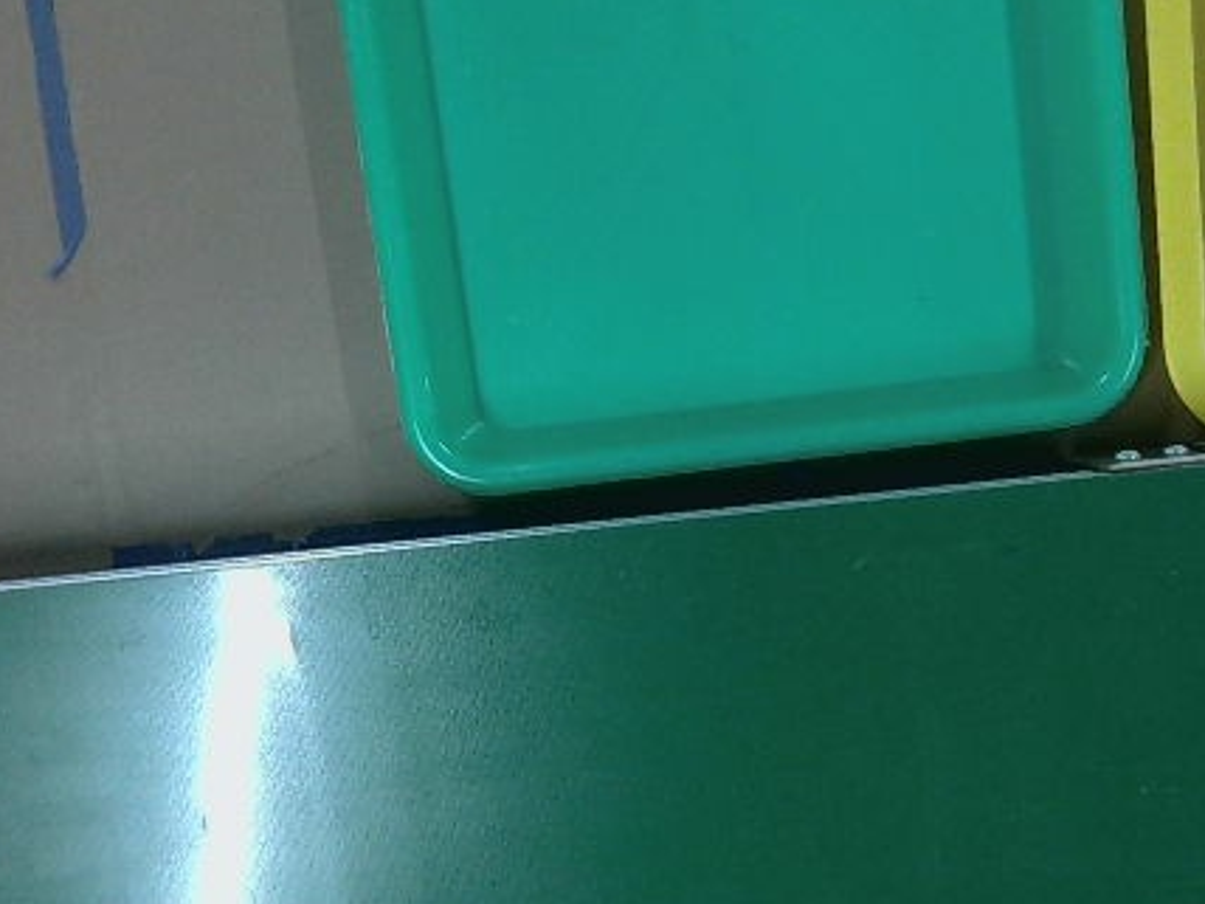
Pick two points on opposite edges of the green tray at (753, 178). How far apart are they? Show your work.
True size ≈ 25.1 cm
Edges: (370, 199), (1130, 136)
Size in the image = √((1130 - 370)² + (199 - 136)²) = 763 px
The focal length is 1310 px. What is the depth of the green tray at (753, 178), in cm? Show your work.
Depth = focal length × true size / size in the image = 1310 × 25.1 / 763 = 43.1 cm
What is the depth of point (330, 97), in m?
0.454
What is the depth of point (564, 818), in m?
0.420
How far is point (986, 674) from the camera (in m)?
0.410
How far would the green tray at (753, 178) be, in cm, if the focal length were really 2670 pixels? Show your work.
Depth = focal length × true size / size in the image = 2670 × 25.1 / 763 = 87.8 cm
